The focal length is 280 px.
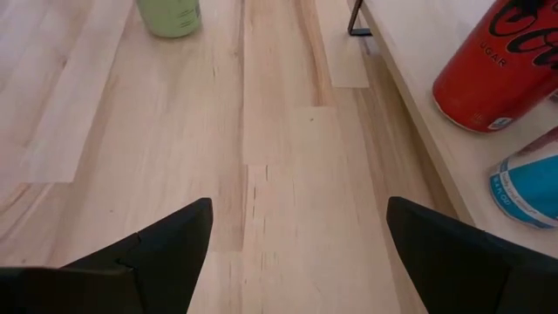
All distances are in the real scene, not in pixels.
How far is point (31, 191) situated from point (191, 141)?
0.13 meters

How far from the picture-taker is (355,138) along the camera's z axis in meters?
0.27

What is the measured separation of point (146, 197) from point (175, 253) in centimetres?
16.8

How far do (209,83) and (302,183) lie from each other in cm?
14.2

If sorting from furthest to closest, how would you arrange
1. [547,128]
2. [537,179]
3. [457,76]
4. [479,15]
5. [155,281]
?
[479,15] → [547,128] → [457,76] → [537,179] → [155,281]

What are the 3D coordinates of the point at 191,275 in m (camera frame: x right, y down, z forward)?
(-0.027, 0.036, 0.087)

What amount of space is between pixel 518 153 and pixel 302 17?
273 millimetres

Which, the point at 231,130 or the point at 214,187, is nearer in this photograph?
the point at 214,187

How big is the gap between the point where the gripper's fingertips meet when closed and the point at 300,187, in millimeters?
130

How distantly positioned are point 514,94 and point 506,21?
1.82 inches

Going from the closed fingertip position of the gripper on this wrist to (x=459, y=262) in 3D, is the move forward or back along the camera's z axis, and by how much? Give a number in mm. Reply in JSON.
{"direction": "back", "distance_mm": 38}

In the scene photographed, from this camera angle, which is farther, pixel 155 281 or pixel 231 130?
pixel 231 130

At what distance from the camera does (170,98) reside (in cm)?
27.6

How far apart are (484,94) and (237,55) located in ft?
0.76

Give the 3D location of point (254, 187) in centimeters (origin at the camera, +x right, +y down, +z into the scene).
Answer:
(-1.9, 2.4, 23.5)

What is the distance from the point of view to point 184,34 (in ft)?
1.04

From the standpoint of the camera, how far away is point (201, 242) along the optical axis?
94 mm

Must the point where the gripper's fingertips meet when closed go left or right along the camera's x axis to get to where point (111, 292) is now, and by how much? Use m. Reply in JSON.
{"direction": "left", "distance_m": 0.041}

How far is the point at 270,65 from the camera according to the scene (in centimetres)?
30.7

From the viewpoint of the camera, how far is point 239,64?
30.4 centimetres

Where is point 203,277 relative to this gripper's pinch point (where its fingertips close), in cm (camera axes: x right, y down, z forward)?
(-6.3, 6.5, 9.0)

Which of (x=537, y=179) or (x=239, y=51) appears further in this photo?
(x=239, y=51)

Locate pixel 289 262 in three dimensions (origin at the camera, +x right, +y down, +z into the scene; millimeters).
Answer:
(9, 76, 208)

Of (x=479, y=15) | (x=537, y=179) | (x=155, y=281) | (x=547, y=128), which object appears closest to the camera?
(x=155, y=281)

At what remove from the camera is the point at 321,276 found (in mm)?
204

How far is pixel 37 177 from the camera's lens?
0.23 metres

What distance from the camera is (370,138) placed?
267 millimetres
